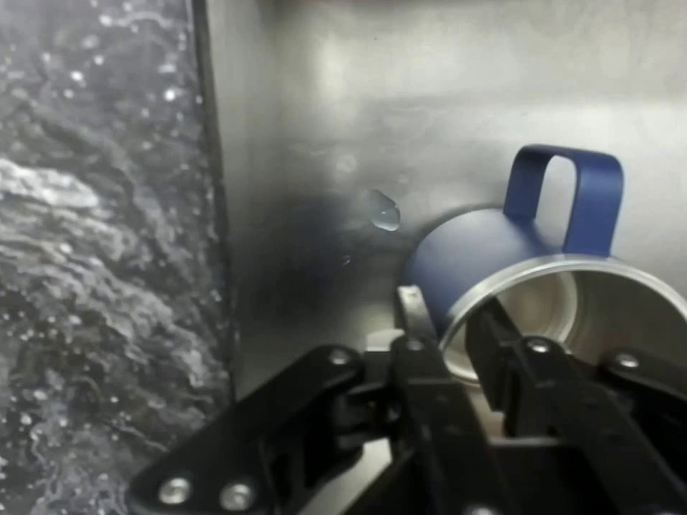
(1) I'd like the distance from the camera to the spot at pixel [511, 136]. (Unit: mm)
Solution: about 229mm
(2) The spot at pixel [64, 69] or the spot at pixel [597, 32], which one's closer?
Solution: the spot at pixel [64, 69]
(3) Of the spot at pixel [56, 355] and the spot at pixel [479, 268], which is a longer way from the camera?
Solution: the spot at pixel [479, 268]
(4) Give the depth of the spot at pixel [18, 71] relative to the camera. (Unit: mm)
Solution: about 99mm
